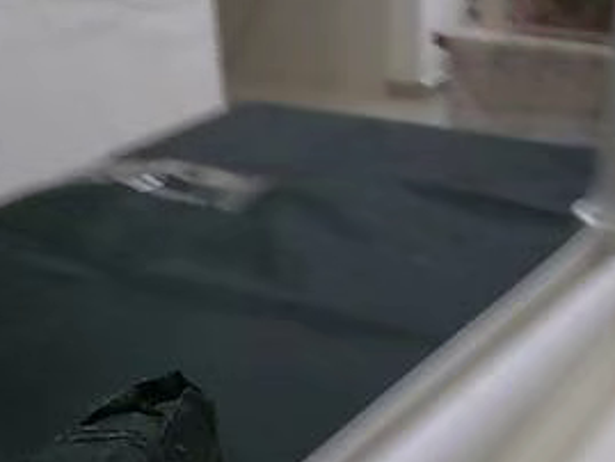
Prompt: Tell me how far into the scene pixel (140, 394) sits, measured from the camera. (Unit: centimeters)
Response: 10.1 centimeters

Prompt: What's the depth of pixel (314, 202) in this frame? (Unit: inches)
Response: 28.9 inches

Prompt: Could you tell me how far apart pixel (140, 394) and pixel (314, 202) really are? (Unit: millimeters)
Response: 635 millimeters

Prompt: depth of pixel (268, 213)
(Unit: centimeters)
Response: 70.5 centimeters

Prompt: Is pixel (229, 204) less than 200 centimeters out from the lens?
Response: yes

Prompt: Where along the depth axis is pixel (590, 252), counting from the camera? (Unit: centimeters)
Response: 45.2 centimeters

